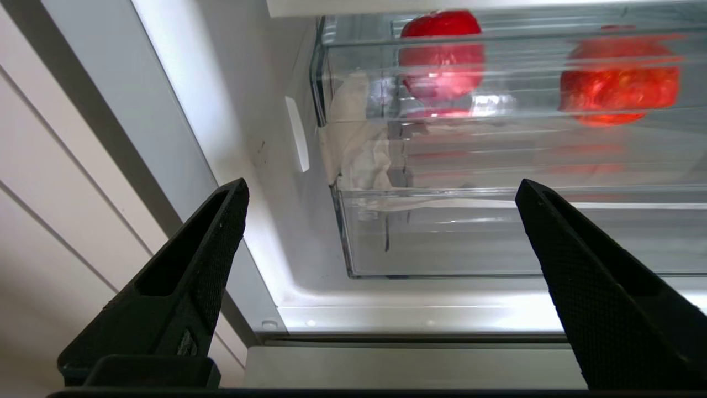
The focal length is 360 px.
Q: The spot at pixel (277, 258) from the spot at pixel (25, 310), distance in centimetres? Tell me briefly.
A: That's roughly 25.7 cm.
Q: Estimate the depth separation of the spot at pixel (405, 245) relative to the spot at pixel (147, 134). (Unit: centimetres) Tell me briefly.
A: Close to 10.3 cm.
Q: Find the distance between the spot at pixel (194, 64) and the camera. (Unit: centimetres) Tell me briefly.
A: The spot at pixel (194, 64) sits about 12.5 cm away.
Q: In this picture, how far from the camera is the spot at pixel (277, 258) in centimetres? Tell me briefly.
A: 21.6 cm or so.
